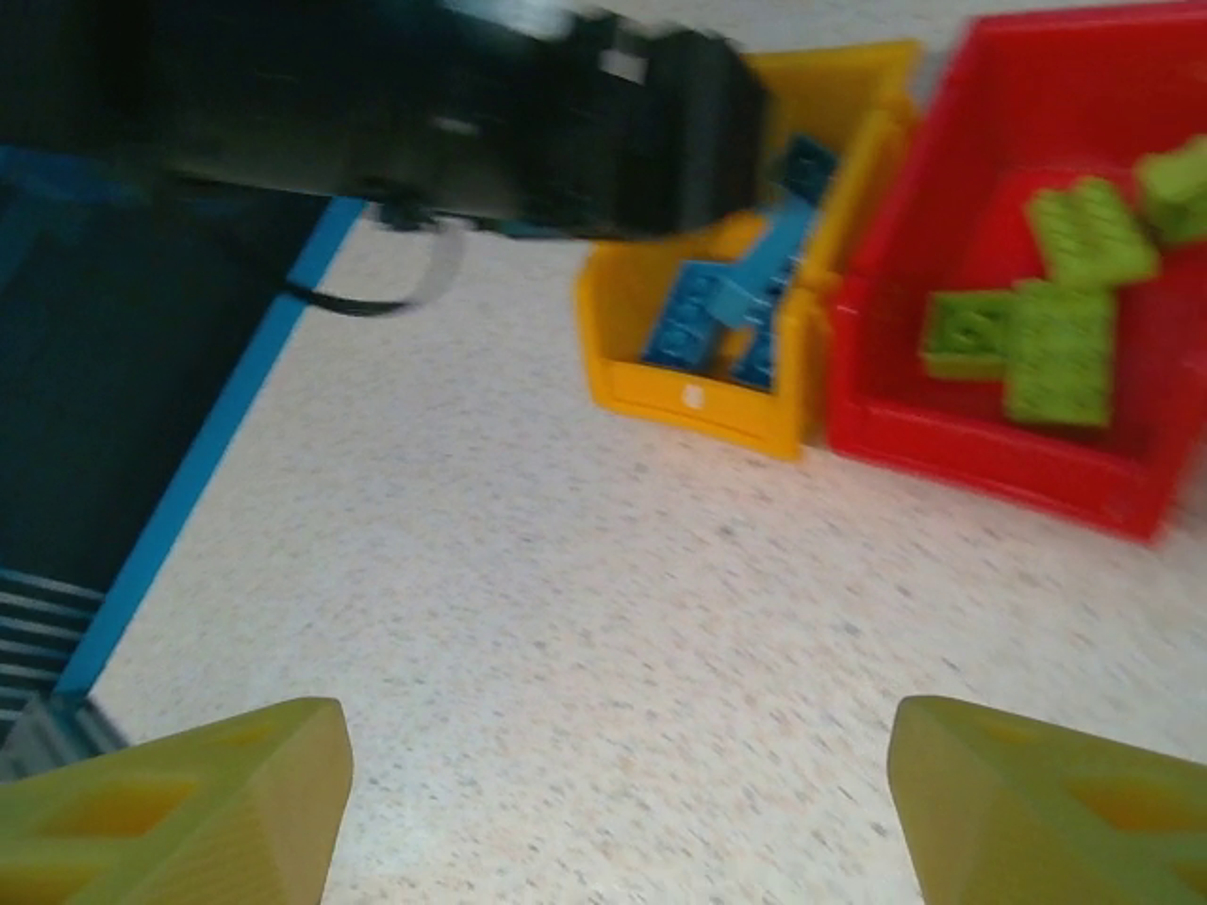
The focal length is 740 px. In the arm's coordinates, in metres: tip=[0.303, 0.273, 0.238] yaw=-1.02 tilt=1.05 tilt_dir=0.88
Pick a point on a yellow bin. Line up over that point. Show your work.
Yellow bin: pixel (843, 95)
Spot straight below the gripper: (922, 818)
Offset right in the picture ≈ 0.038 m (as if seen from straight overhead; perspective puts the point's pixel left of the landing spot)
Offset up in the picture ≈ 0.296 m
Picture right, in the arm's axes = (cos(yaw), sin(yaw)) = (cos(-1.02), sin(-1.02)) = (0.523, -0.852)
Picture up, in the arm's axes = (-sin(yaw), cos(yaw)) = (0.852, 0.523)
Move = offset right × picture right + offset up × picture up = 0.038 × (0.523, -0.852) + 0.296 × (0.852, 0.523) = (0.272, 0.122) m
Goal = tip + move = (0.303, 0.273) + (0.272, 0.122) = (0.575, 0.395) m
Length of the move = √(0.272² + 0.122²) = 0.298 m
Lined up to begin with (within 0.02 m)? 0.298 ≥ 0.02, so no
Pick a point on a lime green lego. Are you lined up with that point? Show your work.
Lime green lego: pixel (1091, 240)
Spot straight below the gripper: (922, 818)
Offset right in the picture ≈ 0.109 m
Offset up in the picture ≈ 0.199 m
Picture right, in the arm's axes = (cos(yaw), sin(yaw)) = (cos(-1.02), sin(-1.02)) = (0.523, -0.852)
Picture up, in the arm's axes = (-sin(yaw), cos(yaw)) = (0.852, 0.523)
Move = offset right × picture right + offset up × picture up = 0.109 × (0.523, -0.852) + 0.199 × (0.852, 0.523) = (0.227, 0.011) m
Goal = tip + move = (0.303, 0.273) + (0.227, 0.011) = (0.530, 0.284) m
Length of the move = √(0.227² + 0.011²) = 0.227 m
Lined up (within 0.02 m)? 0.227 ≥ 0.02, so no
